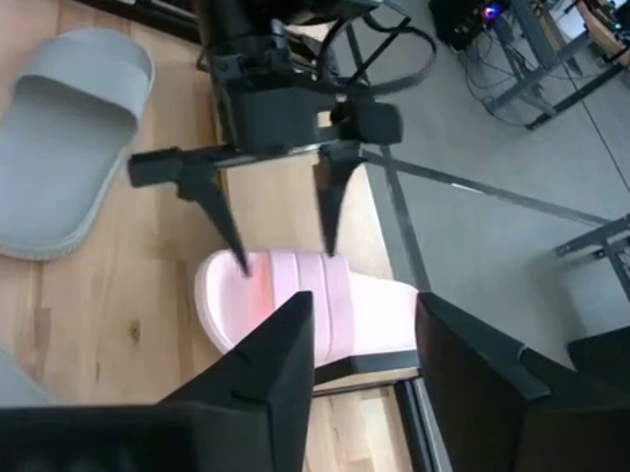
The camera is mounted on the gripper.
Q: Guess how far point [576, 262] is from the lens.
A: 283.6 centimeters, roughly.
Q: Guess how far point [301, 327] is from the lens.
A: 8.4 centimeters, roughly.
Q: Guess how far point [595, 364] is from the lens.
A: 218.3 centimeters, roughly.
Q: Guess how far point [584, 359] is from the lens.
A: 222.8 centimeters, roughly.
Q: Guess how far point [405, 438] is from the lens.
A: 47.1 centimeters, roughly.
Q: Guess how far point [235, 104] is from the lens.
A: 24.5 centimeters, roughly.
